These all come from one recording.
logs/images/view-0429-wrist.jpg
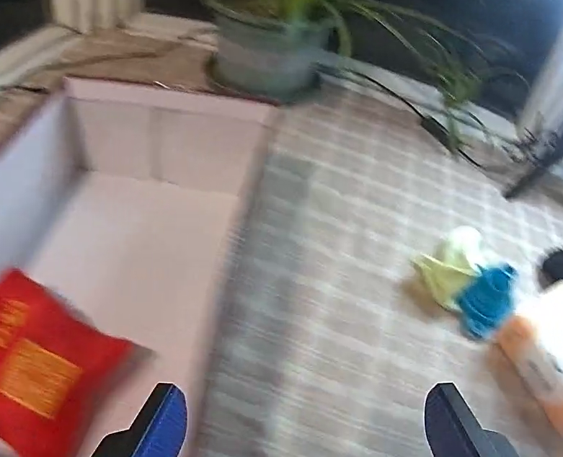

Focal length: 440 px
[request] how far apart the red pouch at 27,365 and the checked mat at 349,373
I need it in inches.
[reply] Approx. 8.2 inches
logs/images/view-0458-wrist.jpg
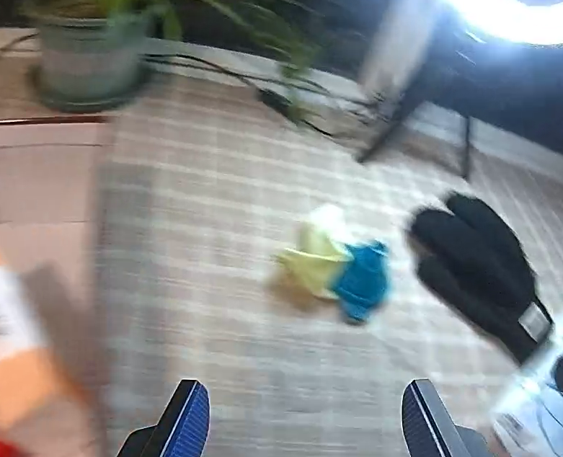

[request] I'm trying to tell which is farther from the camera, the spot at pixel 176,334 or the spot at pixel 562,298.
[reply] The spot at pixel 562,298
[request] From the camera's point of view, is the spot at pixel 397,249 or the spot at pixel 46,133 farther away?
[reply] The spot at pixel 397,249
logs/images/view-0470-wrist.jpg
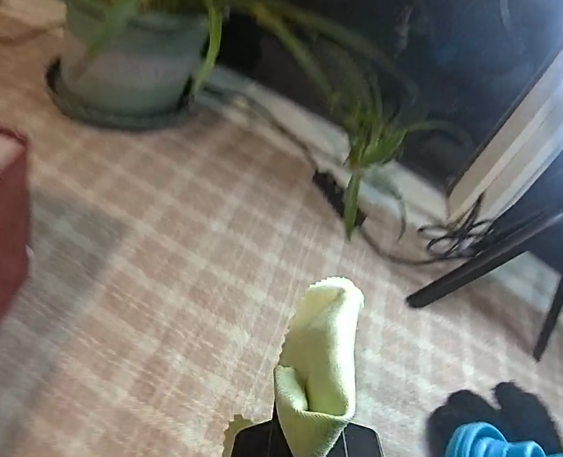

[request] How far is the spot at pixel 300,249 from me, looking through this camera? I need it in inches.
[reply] Approx. 14.2 inches
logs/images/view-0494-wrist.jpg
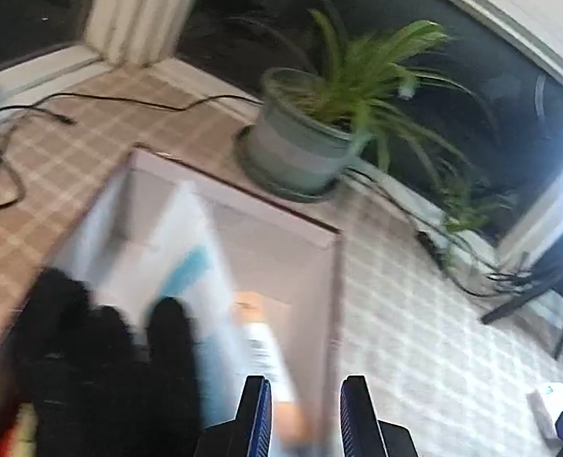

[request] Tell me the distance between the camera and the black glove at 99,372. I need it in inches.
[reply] Approx. 8.0 inches
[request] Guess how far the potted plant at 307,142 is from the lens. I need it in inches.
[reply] Approx. 19.7 inches
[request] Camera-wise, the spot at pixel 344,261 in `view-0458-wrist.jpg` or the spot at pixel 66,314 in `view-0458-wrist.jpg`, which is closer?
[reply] The spot at pixel 66,314 in `view-0458-wrist.jpg`
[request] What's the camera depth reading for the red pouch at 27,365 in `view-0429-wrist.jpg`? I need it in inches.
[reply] Approx. 8.2 inches
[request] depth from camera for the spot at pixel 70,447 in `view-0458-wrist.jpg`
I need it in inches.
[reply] Approx. 8.8 inches
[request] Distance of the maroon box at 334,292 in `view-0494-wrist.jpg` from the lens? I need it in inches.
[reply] Approx. 12.2 inches
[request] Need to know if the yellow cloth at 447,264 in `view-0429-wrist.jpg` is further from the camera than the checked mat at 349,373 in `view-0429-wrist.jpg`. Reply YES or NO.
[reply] YES
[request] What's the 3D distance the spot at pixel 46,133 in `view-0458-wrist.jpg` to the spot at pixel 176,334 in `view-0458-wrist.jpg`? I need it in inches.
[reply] Approx. 6.6 inches
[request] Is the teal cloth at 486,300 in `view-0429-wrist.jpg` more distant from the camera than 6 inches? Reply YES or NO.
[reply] YES
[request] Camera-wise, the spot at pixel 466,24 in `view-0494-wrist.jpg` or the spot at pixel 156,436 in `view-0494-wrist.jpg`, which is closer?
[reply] The spot at pixel 156,436 in `view-0494-wrist.jpg`
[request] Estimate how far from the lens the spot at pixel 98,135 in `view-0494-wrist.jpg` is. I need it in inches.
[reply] Approx. 19.3 inches
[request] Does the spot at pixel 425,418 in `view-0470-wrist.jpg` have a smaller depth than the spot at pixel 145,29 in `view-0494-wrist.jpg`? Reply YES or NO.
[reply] YES
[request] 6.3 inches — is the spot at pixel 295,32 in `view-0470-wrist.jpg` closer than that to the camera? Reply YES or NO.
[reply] NO
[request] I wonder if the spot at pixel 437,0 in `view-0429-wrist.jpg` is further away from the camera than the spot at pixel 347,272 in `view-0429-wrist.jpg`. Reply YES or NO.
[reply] YES
